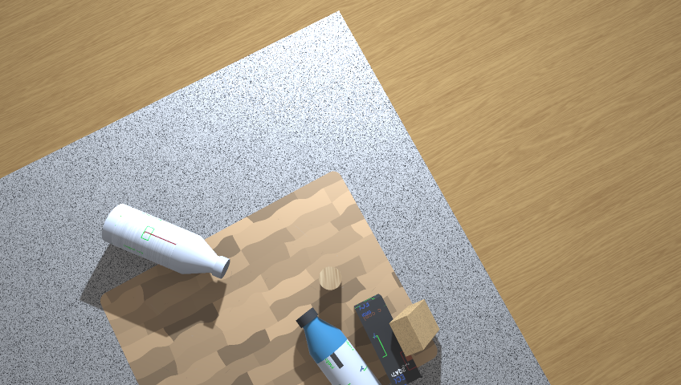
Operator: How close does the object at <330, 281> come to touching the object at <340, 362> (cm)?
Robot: 3
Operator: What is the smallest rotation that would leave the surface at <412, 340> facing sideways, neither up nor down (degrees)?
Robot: 62
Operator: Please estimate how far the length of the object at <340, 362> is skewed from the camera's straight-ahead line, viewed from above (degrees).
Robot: 37
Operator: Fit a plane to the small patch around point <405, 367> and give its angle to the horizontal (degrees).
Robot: 0
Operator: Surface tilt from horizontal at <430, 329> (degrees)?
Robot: 62
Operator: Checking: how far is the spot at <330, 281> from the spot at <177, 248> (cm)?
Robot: 21
